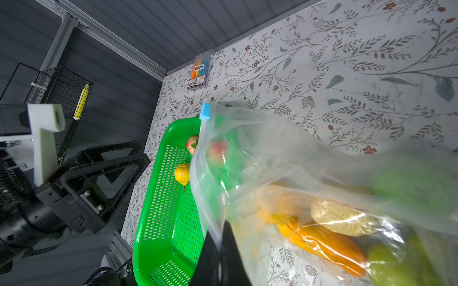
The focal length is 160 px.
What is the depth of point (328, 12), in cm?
35.3
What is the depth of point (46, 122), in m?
0.18
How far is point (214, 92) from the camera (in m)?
0.53
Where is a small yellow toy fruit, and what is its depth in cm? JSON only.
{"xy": [182, 171], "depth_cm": 45.0}
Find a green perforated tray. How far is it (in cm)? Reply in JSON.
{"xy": [169, 237], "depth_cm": 46.4}
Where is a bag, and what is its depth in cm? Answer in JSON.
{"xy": [309, 213], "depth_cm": 22.4}
